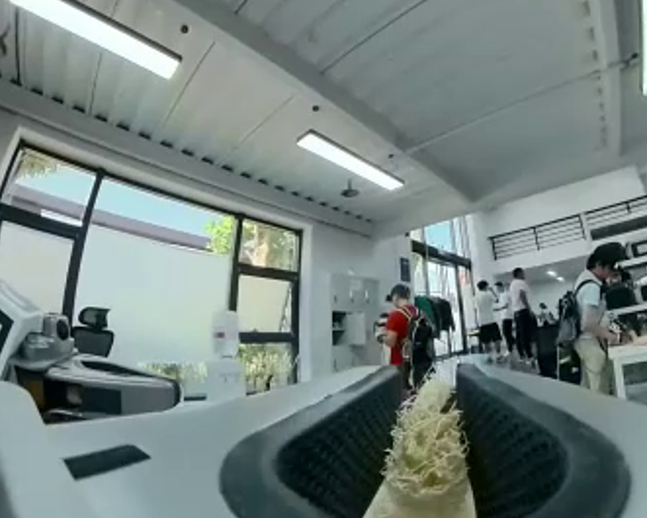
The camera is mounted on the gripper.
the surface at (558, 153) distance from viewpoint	250.4 cm
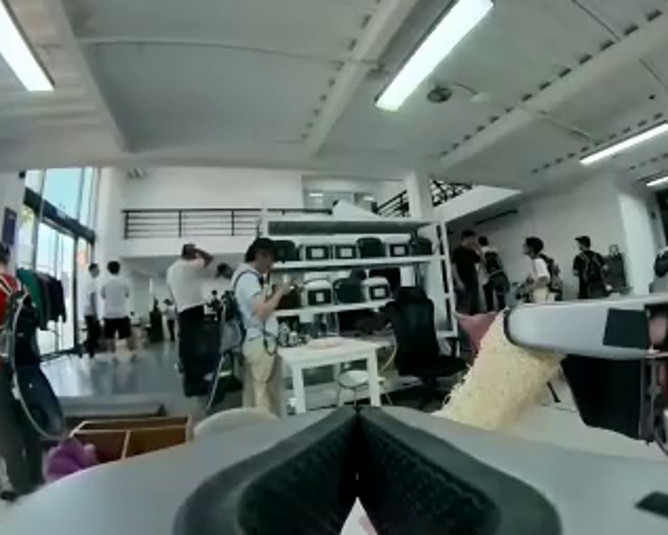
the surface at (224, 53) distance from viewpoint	201.7 cm
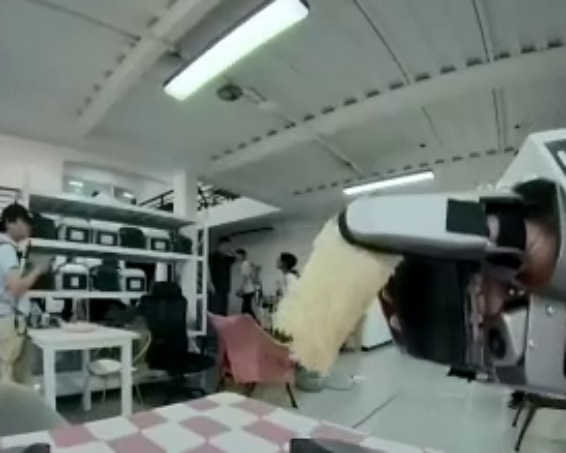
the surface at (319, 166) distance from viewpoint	470.7 cm
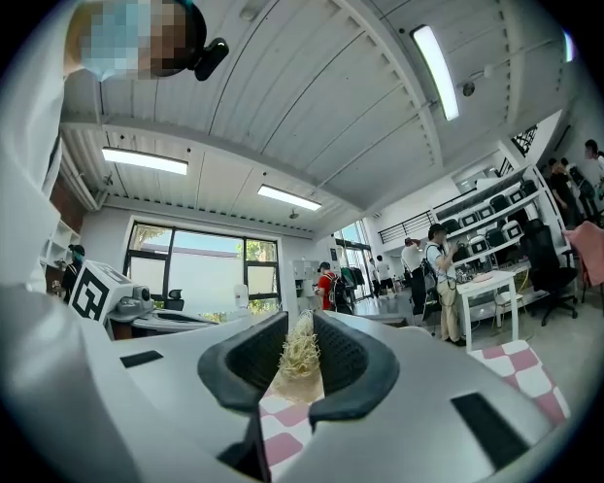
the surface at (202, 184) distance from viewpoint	211.9 cm
